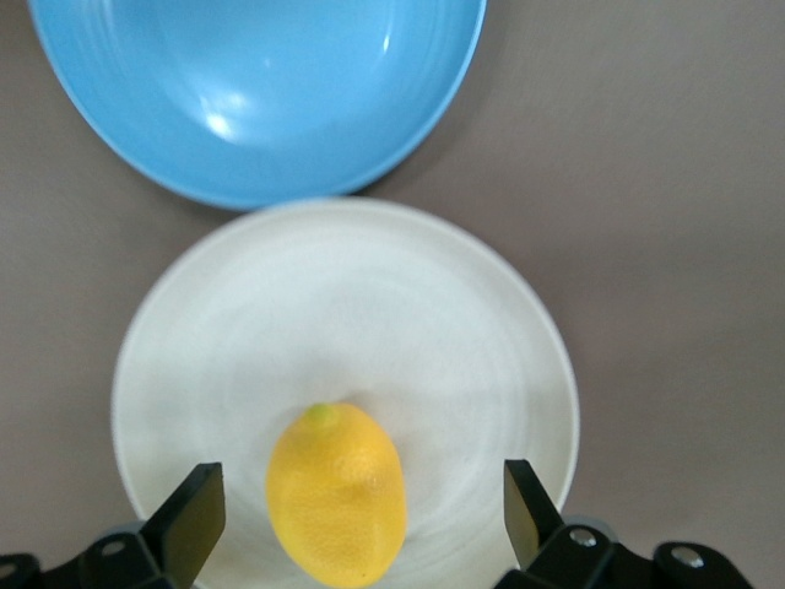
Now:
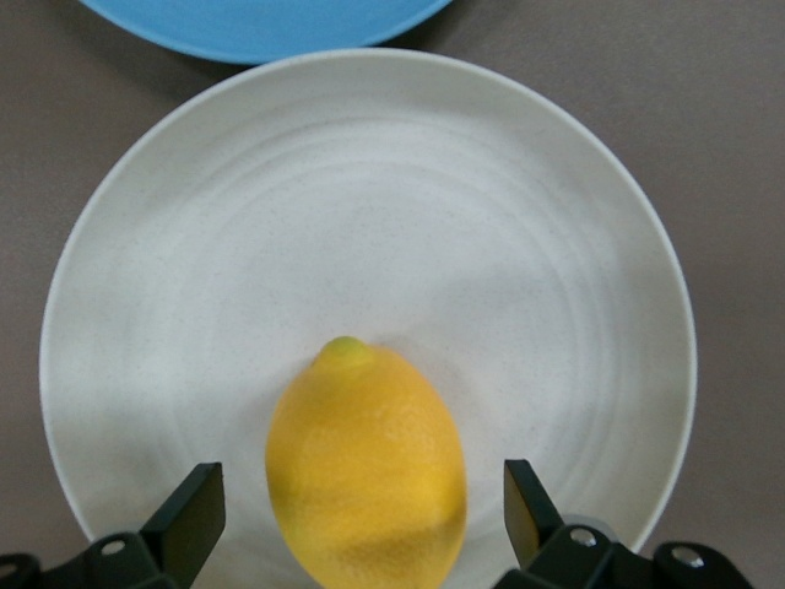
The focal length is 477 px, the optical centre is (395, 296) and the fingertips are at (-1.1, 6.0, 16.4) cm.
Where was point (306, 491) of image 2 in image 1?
[288, 511]
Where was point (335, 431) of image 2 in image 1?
[308, 474]
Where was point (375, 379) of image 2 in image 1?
[337, 437]
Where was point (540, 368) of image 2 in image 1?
[472, 416]
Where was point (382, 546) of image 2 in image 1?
[339, 548]
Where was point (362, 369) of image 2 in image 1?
[328, 430]
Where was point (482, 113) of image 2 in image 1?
[424, 237]
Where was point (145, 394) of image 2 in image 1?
[183, 429]
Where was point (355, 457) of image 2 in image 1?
[320, 491]
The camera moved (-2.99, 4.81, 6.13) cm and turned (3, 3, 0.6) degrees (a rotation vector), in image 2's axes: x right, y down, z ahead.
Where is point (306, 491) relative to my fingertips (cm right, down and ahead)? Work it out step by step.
In image 1: (288, 511)
Lens distortion: small
Corrected for the turn = (288, 511) rotated by (-3, -3, -0.6) degrees = (261, 546)
Disparity in y = 546 - 491 = 55 px
Pixels from centre = 546 - 296 = 250 px
Depth = (focal length · move down - pixels from centre · move ahead) / disparity = (477 · 4.81 - 250 · 6.13) / 55 = (2294.37 - 1532.5) / 55 = 761.87 / 55 = 13.9 cm
Right of the camera = (x - centre x) · depth / focal length = (306 - 395) · 13.9 / 477 = -2.6 cm
Down from the camera = (y - centre y) · depth / focal length = (491 - 296) · 13.9 / 477 = 5.7 cm
Offset = (right, down, depth) - fingertips = (-2.6, 5.7, 13.9) - (-1.1, 6.0, 16.4) = (-1.5, -0.3, -2.5) cm
Between the fingers? maybe
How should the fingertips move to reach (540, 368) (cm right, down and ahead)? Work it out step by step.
In image 1: (472, 416)
Lens distortion: small
Corrected for the turn = (472, 416) rotated by (-3, -3, -0.6) degrees = (449, 441)
Disparity in x = 449 - 540 = -91 px
Pixels from centre = 449 - 395 = 54 px
Depth = (focal length · move right - pixels from centre · move ahead) / disparity = (477 · (-2.99) - 54 · 6.13) / (-91) = (-1426.23 - 331.02) / (-91) = -1757.25 / (-91) = 19.3 cm
Right of the camera = (x - centre x) · depth / focal length = (540 - 395) · 19.3 / 477 = 5.9 cm
Down from the camera = (y - centre y) · depth / focal length = (368 - 296) · 19.3 / 477 = 2.9 cm
Offset = (right, down, depth) - fingertips = (5.9, 2.9, 19.3) - (-1.1, 6.0, 16.4) = (7.0, -3.1, 2.9) cm
Between the fingers? no
